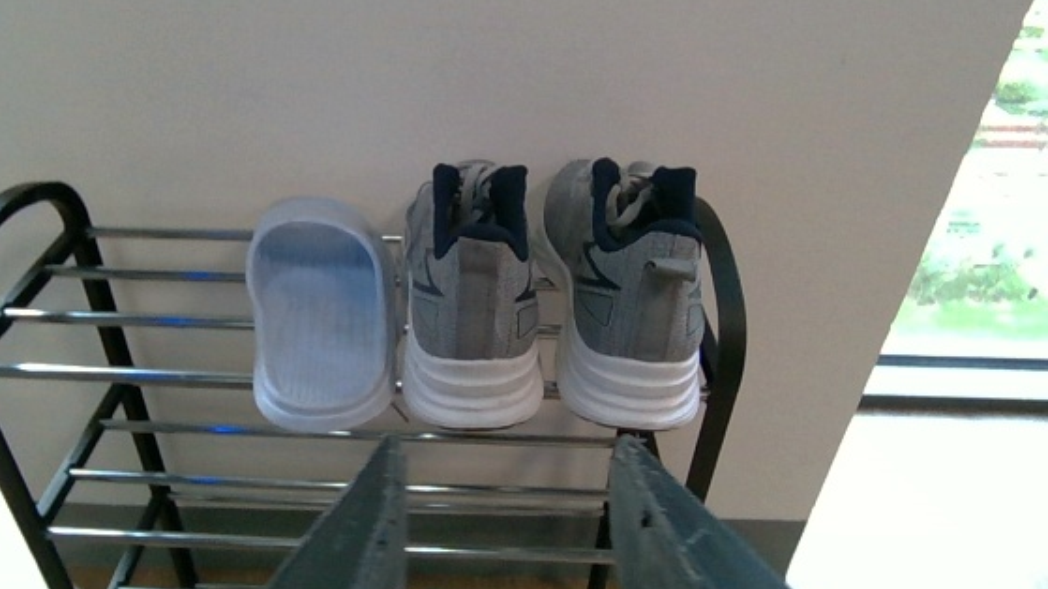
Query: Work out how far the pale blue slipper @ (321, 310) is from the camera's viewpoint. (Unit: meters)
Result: 0.478 meters.
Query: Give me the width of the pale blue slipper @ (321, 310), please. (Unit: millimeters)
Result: 87 millimeters.
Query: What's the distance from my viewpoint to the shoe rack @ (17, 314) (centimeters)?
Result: 50.2 centimeters.
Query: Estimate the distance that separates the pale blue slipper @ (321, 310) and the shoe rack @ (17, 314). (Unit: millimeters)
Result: 212 millimeters.
